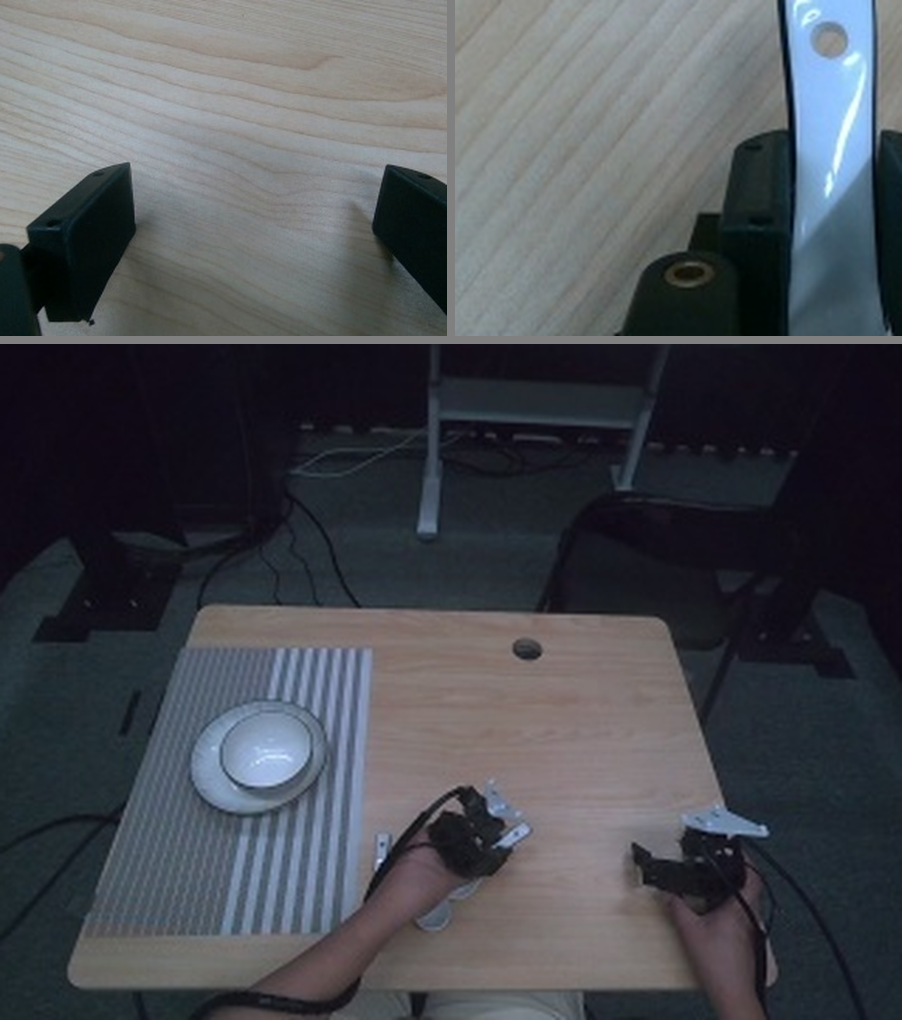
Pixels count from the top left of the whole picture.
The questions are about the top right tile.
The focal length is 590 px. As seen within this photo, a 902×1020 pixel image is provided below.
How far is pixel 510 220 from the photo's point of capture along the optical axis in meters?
0.129

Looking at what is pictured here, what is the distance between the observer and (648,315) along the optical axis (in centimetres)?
6.7

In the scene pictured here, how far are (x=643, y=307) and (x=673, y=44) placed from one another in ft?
0.269

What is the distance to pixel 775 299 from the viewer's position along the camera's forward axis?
77mm

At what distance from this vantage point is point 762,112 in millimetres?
130

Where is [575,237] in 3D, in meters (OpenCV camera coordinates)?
(-0.020, 0.014, 0.127)

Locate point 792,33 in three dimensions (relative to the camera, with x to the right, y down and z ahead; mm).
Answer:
(19, -22, 95)

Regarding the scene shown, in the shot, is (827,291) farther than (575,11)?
No

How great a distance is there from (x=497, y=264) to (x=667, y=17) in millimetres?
65

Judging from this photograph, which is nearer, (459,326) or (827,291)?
(827,291)

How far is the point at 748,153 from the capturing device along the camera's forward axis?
0.096 meters

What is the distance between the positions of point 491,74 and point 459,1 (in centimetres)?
2.1

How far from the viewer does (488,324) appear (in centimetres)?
12.4

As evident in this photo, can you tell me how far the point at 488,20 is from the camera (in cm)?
14.4

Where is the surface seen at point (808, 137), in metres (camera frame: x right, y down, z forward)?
(0.022, -0.005, 0.095)

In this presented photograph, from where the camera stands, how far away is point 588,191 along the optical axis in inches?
5.09

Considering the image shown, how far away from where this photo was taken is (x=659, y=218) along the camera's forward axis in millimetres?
126

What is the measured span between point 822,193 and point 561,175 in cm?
6.0

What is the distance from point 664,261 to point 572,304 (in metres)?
0.052
